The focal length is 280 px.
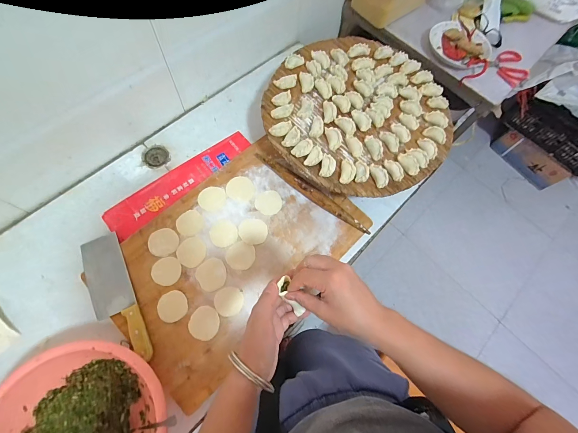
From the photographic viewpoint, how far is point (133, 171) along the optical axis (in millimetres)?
724

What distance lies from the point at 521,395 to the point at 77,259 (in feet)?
2.625

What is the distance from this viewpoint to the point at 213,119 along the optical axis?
790mm

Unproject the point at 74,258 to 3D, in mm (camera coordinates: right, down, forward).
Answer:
(-480, 93, 625)

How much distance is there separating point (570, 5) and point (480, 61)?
20.06 inches

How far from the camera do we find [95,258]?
0.607 metres

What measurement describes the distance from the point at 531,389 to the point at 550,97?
1393 mm

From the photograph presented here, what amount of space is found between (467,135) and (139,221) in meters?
1.621

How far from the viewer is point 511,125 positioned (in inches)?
66.23

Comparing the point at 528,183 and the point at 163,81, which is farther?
the point at 528,183

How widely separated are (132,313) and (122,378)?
0.383 ft

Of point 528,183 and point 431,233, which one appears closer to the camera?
point 431,233

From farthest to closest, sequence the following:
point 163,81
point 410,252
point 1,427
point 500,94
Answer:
point 410,252 > point 500,94 > point 163,81 > point 1,427

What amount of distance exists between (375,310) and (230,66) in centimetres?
80.1

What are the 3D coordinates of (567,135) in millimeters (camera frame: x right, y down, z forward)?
(1447, -419, 1454)

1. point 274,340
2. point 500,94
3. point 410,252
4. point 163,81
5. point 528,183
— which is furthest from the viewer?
point 528,183

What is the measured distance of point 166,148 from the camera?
0.750 metres

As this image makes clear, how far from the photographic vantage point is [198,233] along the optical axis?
0.651 metres

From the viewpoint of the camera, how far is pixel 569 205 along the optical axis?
165.4cm

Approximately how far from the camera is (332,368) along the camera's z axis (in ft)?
1.443

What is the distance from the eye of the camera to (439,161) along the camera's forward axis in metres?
0.660

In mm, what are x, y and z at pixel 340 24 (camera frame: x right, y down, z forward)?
(191, -715, 1045)

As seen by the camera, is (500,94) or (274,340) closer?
(274,340)
